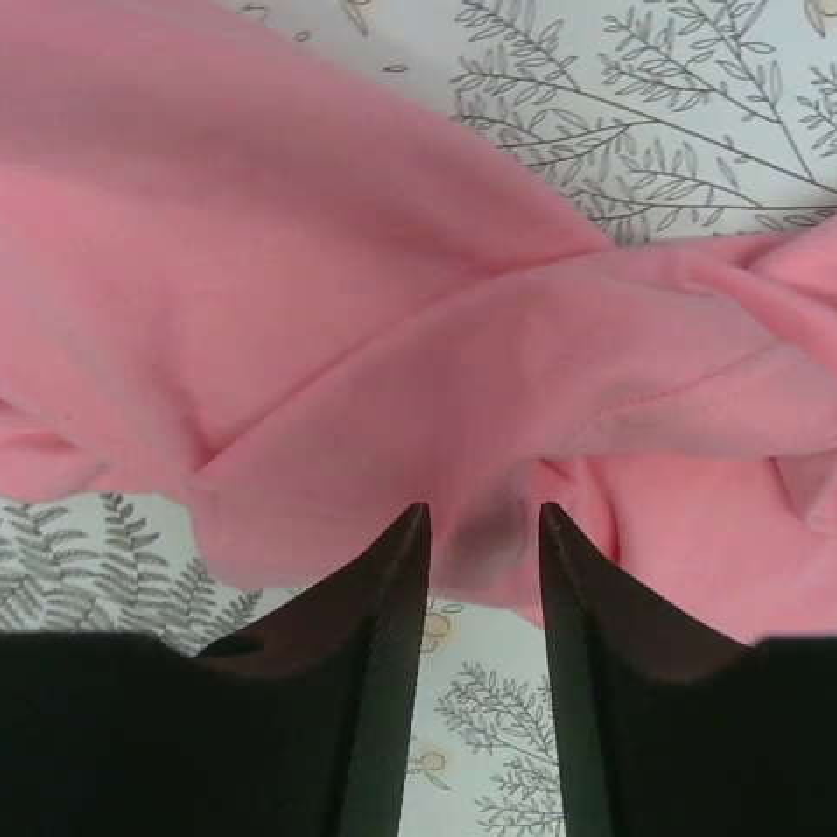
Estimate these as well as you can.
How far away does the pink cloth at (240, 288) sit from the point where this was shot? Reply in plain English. About 16.0 cm.
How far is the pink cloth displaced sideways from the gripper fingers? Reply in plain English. Around 5.7 cm to the left.
